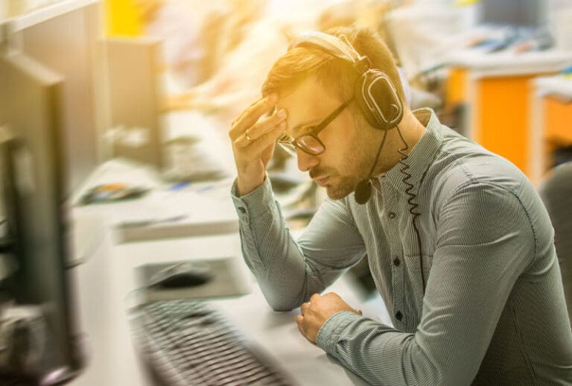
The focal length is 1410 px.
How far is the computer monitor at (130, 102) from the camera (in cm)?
302.1
